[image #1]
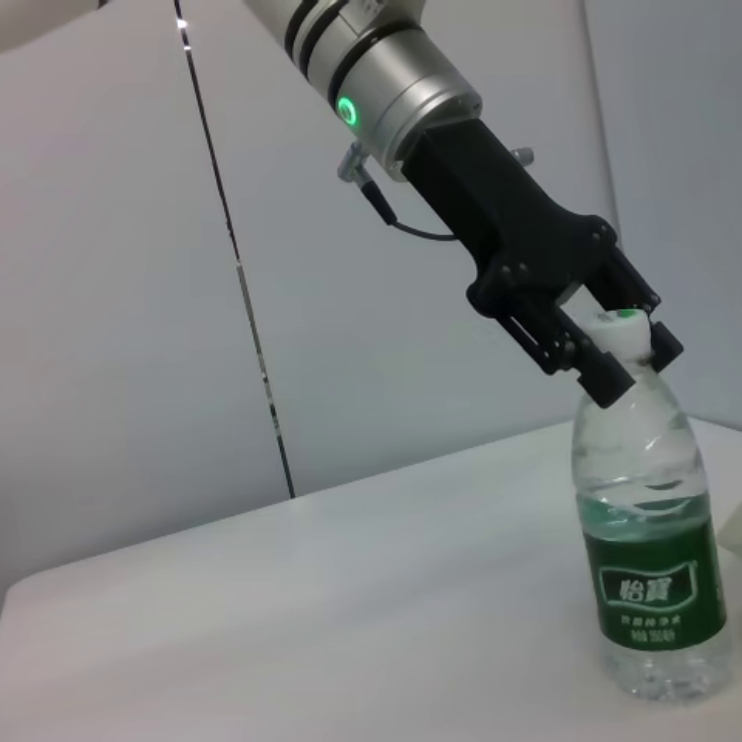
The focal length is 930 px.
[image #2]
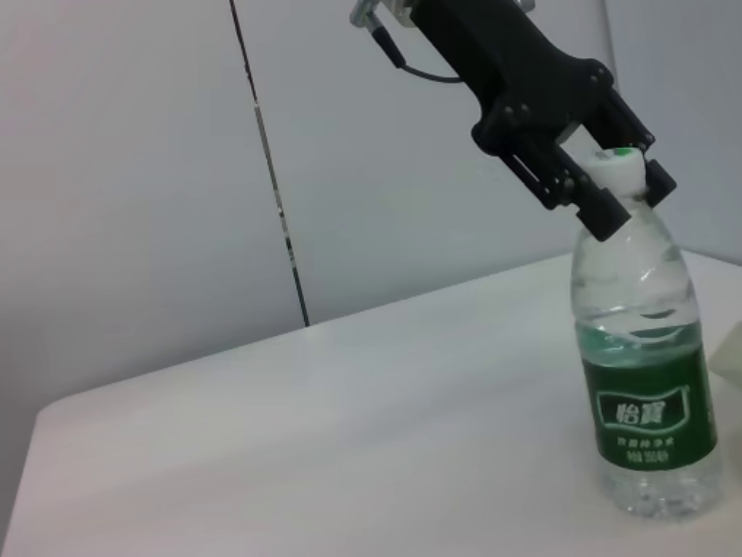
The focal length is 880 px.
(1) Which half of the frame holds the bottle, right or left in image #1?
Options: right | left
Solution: right
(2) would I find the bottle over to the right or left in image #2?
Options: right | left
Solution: right
